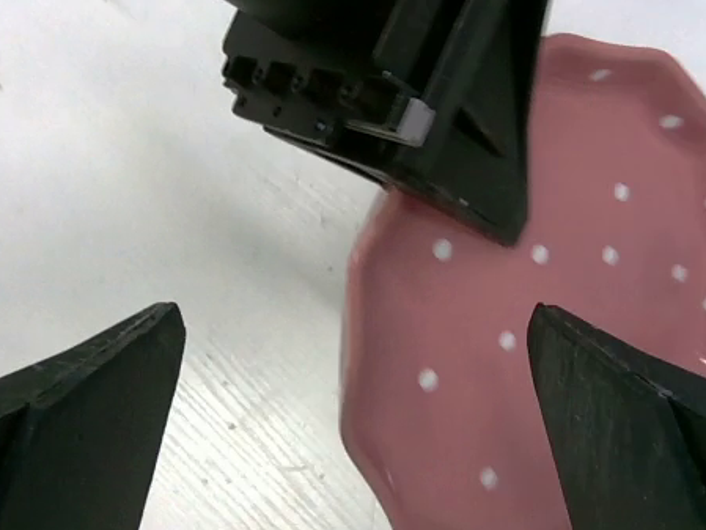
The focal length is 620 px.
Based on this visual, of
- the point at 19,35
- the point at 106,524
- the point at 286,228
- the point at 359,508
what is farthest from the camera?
the point at 19,35

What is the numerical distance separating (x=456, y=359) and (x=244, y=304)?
124mm

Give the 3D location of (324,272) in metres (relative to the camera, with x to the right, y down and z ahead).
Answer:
(-0.014, 0.004, 0.306)

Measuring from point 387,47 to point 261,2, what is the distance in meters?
0.031

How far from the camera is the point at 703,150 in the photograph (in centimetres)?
25.5

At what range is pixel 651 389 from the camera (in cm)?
9.0

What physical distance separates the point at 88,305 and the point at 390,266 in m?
0.182

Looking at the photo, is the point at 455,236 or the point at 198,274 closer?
the point at 455,236

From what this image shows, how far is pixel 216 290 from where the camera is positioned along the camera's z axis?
1.021ft

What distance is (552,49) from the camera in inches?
9.06

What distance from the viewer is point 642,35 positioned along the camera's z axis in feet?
1.018

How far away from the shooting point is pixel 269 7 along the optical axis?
135 millimetres

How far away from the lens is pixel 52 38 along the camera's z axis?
0.357m

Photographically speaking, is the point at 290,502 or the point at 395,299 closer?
the point at 395,299

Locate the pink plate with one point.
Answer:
(483, 398)

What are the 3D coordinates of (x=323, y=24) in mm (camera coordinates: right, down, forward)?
(-7, -56, 141)

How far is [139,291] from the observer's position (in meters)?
0.316
